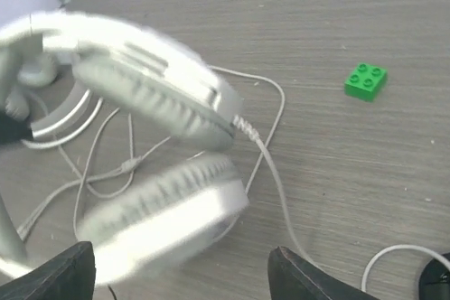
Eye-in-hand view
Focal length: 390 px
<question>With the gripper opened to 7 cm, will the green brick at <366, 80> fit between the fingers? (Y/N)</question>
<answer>Y</answer>
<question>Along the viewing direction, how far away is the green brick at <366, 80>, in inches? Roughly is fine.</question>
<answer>It's 17 in away.</answer>
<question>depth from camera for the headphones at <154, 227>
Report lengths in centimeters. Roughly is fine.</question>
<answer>About 22 cm from the camera.</answer>
